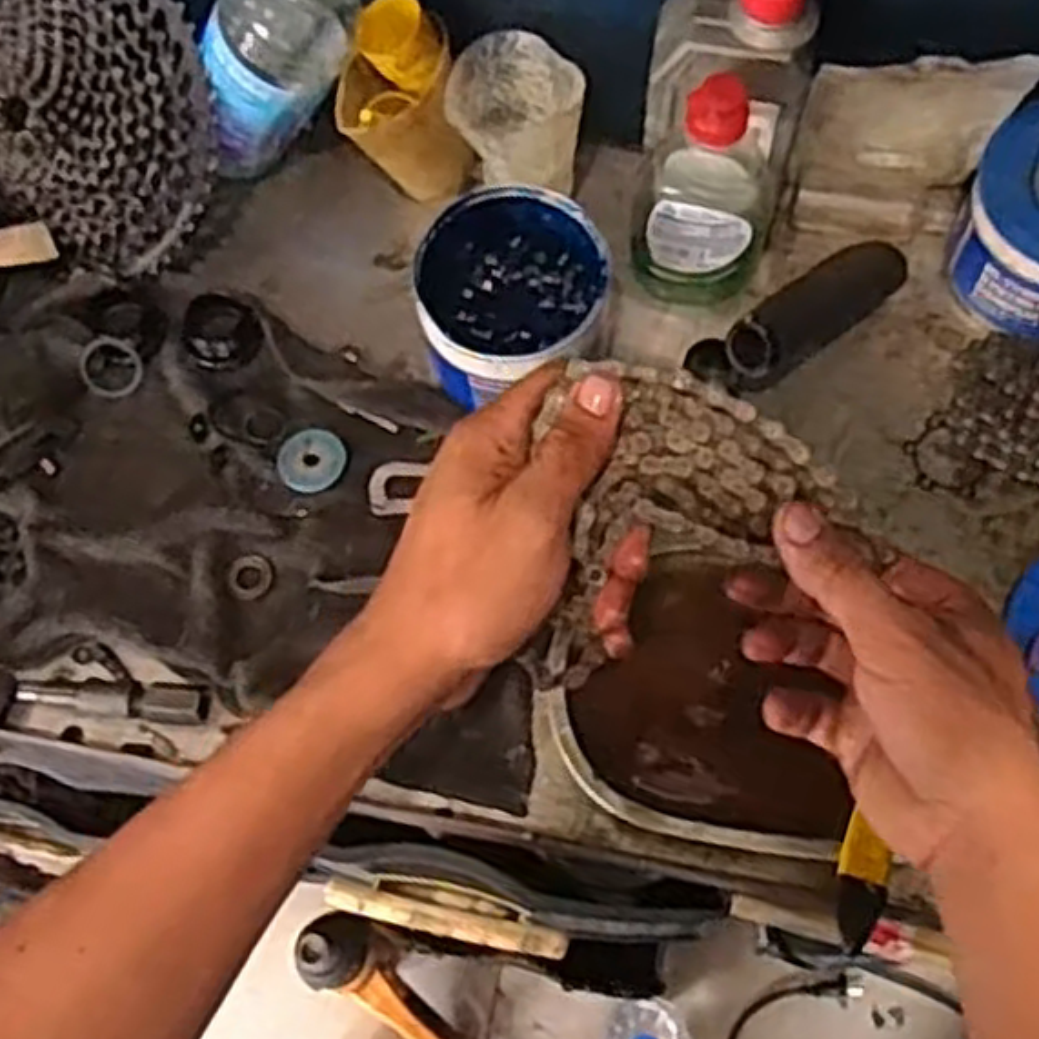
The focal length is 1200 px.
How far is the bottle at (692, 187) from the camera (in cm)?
64.5
